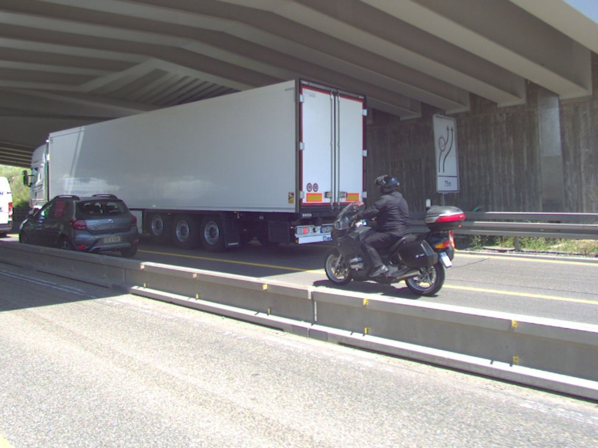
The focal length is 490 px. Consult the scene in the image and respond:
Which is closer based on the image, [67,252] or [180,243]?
[67,252]

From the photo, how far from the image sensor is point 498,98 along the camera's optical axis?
52.2 ft

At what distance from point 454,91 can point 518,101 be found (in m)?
2.27

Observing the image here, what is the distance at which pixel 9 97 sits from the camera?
25.5m

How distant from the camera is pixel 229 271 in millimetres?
9837

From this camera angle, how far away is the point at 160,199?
1415 cm

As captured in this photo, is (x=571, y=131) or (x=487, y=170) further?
(x=487, y=170)

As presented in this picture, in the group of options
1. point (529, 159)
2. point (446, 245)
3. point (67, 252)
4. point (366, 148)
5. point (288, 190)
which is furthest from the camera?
point (529, 159)

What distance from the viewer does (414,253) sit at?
691 cm

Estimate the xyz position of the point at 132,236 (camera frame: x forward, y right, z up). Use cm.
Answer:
(1126, -384, -28)

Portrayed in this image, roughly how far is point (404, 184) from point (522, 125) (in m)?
11.2

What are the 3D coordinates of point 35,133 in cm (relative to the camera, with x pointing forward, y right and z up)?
(3197, -1758, 586)

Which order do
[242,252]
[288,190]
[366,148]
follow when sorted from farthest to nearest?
[242,252] > [366,148] > [288,190]

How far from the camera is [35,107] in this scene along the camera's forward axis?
3057 centimetres

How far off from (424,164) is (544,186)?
4.27 metres

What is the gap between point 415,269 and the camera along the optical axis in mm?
6982

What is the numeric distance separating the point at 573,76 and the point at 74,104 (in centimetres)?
2610

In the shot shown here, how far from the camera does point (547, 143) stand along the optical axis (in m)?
15.6

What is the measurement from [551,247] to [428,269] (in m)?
7.01

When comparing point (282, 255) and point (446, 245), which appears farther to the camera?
point (282, 255)

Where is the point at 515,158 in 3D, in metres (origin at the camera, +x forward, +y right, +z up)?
(16.32, 7.21, 2.15)

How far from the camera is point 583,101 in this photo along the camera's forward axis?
14879 millimetres

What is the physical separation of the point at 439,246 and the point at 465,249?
0.42 m
